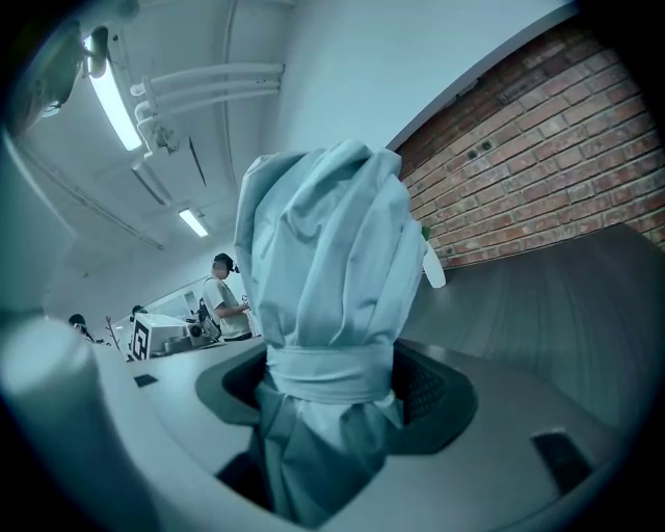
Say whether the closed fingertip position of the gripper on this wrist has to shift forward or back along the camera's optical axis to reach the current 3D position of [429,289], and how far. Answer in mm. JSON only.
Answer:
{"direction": "forward", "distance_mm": 543}

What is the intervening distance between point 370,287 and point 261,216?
2.36 inches

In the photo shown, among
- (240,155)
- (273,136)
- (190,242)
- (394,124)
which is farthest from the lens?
(190,242)

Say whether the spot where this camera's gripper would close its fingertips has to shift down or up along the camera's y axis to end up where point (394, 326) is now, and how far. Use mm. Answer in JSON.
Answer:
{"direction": "up", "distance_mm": 24}

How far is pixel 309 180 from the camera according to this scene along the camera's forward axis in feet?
0.218

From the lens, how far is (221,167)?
2.002m

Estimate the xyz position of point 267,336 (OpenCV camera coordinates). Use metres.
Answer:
(-0.029, 0.033, 0.063)

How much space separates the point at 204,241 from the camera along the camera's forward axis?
3454 millimetres

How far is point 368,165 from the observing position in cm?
6.8

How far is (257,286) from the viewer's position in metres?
0.068

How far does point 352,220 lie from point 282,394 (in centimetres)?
8.2

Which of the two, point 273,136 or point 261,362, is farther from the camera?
point 273,136

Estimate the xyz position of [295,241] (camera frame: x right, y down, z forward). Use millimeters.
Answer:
(-16, -9, 64)

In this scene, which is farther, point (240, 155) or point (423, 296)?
point (240, 155)

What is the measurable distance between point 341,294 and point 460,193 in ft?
2.641

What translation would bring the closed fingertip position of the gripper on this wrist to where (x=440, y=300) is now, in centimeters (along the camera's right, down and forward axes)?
(41.1, 9.2, 41.1)

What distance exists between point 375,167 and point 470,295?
598mm

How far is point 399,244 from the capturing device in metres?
0.070

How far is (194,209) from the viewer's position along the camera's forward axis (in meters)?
2.389

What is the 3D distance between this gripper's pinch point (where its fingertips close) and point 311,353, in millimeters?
51

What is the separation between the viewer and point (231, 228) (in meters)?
3.820

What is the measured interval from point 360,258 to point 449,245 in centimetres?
85.3

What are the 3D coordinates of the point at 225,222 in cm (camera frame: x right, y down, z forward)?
(-278.4, -103.0, 355.5)

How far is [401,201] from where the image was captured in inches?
2.72

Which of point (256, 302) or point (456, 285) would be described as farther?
point (456, 285)

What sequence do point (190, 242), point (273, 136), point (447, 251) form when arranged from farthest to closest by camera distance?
point (190, 242) > point (273, 136) > point (447, 251)
